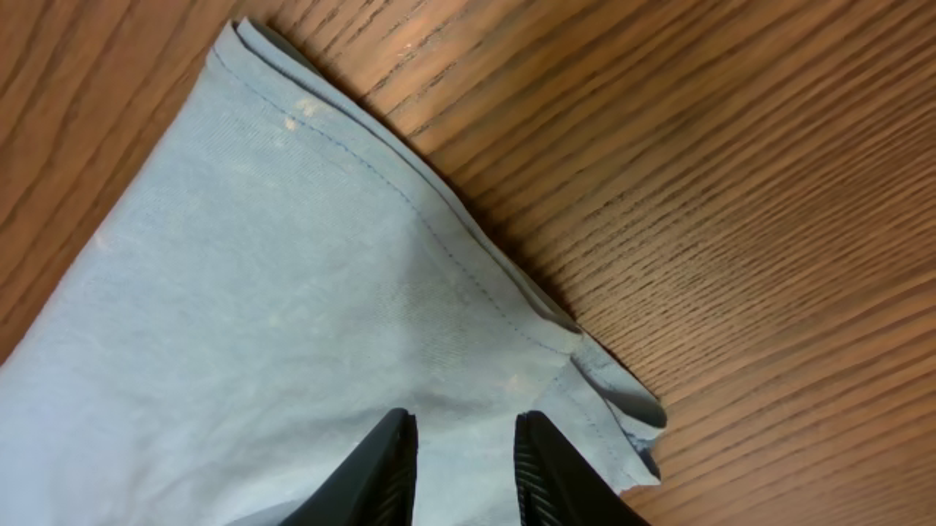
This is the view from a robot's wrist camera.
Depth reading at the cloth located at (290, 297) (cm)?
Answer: 17.6 centimetres
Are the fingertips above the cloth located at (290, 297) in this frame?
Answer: no
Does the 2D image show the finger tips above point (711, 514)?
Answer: yes
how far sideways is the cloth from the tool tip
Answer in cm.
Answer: left by 6.5 centimetres
